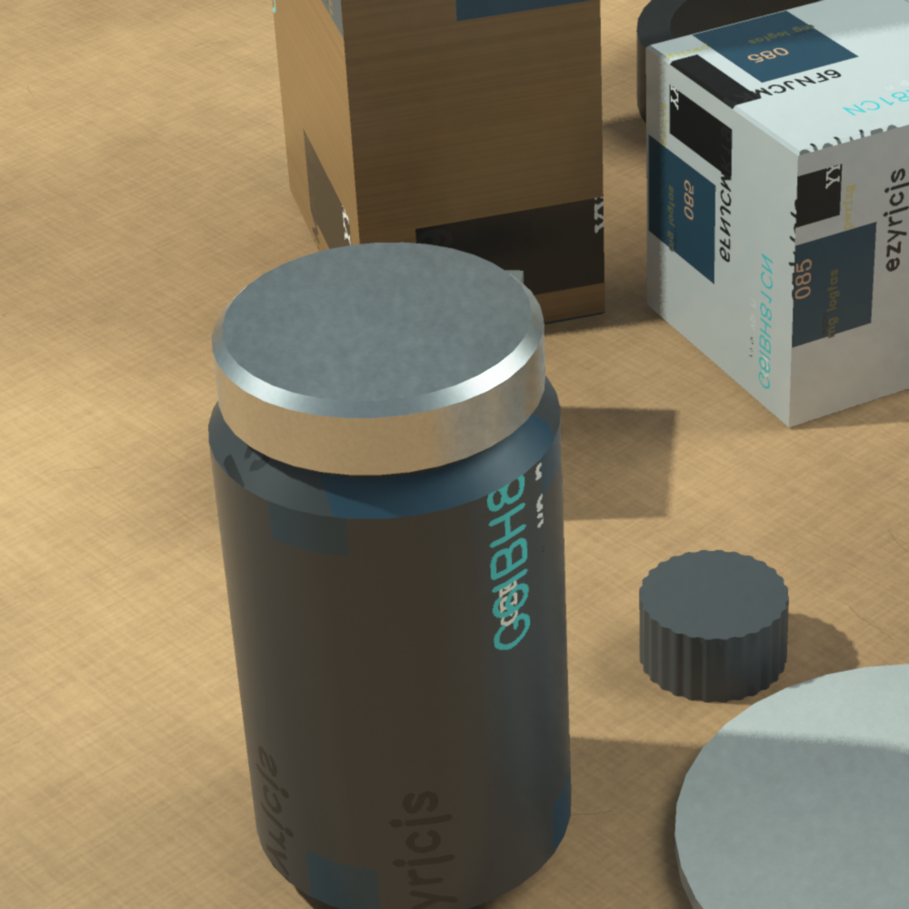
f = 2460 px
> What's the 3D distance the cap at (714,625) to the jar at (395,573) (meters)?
0.114 meters.
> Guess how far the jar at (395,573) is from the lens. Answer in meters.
0.408 meters.
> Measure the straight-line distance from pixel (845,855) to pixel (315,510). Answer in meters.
0.131 meters.
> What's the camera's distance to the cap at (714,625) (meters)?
0.502 meters.
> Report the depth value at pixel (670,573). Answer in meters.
0.517 meters.
